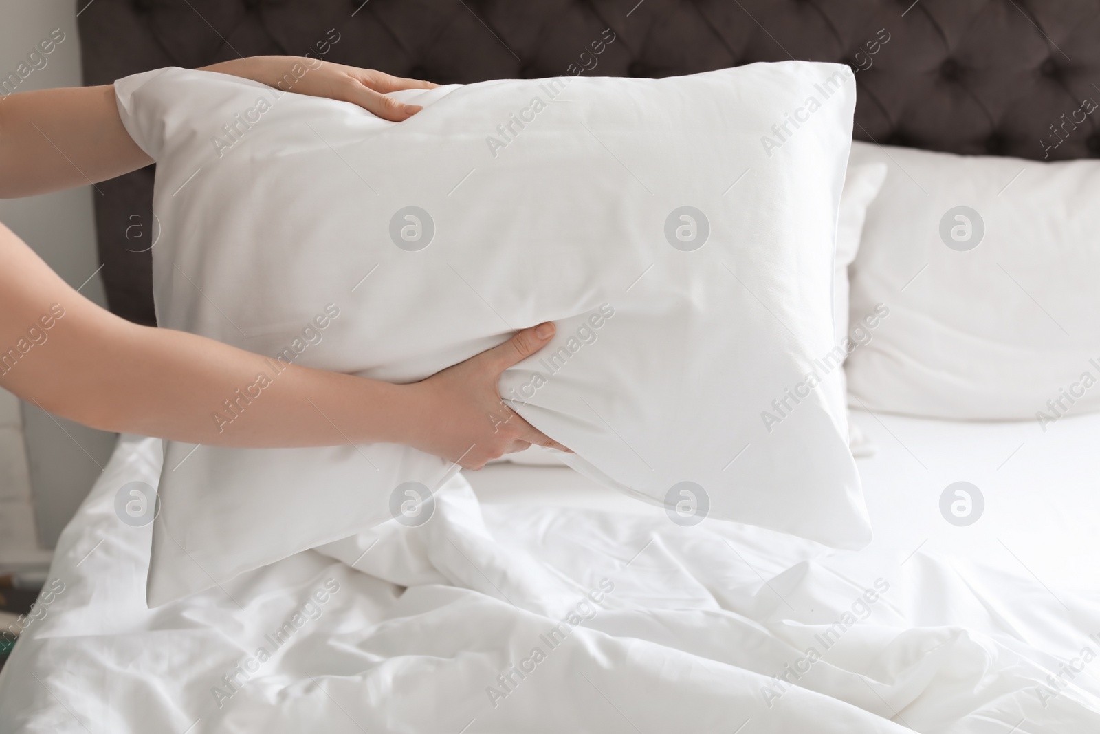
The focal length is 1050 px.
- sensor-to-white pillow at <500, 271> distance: 37.1 inches
